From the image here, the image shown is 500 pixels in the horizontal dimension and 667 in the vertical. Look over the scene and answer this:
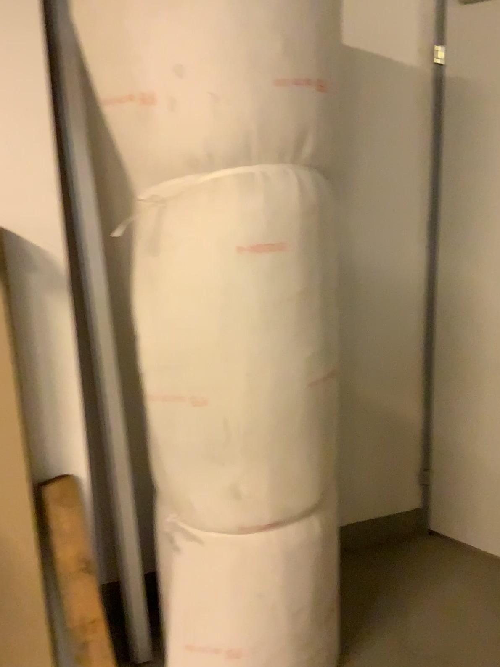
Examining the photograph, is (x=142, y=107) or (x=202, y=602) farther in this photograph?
(x=202, y=602)

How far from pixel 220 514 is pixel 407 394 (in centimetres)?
122

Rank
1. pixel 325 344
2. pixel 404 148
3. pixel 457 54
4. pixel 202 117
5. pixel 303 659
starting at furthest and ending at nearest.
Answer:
pixel 404 148 → pixel 457 54 → pixel 303 659 → pixel 325 344 → pixel 202 117

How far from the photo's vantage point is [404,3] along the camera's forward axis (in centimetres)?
234

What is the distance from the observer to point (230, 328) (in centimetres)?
163

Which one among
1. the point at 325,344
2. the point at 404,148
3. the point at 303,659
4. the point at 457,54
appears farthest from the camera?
the point at 404,148

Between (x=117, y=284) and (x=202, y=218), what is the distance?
0.69 metres

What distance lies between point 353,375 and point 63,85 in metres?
1.44

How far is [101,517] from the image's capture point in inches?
84.0

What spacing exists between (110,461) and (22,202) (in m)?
0.88

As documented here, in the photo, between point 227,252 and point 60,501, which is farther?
point 60,501

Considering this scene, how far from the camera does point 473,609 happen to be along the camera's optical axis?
91.8 inches

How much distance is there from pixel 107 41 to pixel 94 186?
0.53 meters

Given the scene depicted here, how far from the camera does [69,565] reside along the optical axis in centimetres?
184

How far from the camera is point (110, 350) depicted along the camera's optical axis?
2237 millimetres

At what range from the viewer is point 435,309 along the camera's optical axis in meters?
2.57

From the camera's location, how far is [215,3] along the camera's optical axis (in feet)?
4.80

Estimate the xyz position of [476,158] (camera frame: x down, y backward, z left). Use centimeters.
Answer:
(-61, -234, -79)

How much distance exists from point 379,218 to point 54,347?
1.29 metres

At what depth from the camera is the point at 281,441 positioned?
1755mm

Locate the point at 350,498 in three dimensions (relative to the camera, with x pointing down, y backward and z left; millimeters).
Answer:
(678, -2742, -412)

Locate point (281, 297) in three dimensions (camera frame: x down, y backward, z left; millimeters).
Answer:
(-90, -1664, -77)

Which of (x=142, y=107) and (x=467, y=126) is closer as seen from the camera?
(x=142, y=107)
